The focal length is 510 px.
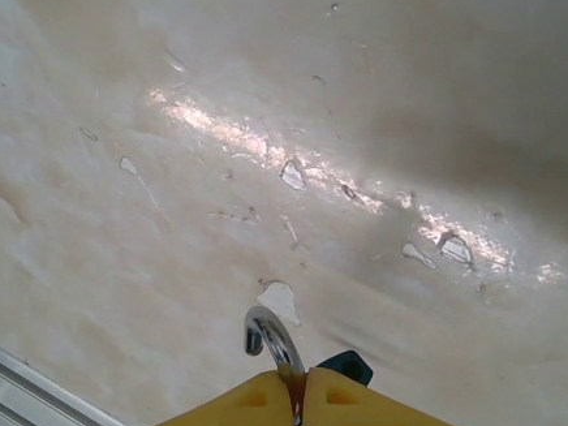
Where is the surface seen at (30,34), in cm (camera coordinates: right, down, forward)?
(-7.7, -5.4, 15.4)

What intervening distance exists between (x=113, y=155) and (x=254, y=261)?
0.06m

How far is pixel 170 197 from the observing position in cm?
16.0

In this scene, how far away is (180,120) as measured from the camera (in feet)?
0.48

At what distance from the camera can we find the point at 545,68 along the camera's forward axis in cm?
10.8

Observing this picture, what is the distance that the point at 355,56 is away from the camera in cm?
12.2

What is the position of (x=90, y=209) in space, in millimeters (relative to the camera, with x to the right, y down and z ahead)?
(-66, -1, 175)

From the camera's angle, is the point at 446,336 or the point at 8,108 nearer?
the point at 446,336

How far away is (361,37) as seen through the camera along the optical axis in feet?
0.39

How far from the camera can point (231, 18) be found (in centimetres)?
12.9

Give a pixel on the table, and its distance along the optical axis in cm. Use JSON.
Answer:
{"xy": [265, 84], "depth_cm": 13.3}

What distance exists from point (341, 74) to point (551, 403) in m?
0.11

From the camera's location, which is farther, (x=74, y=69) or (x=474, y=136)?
(x=74, y=69)

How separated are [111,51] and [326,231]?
80mm

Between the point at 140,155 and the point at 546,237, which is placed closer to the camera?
the point at 546,237

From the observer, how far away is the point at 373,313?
0.491ft

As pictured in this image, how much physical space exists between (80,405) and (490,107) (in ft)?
0.68

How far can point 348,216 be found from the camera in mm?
140
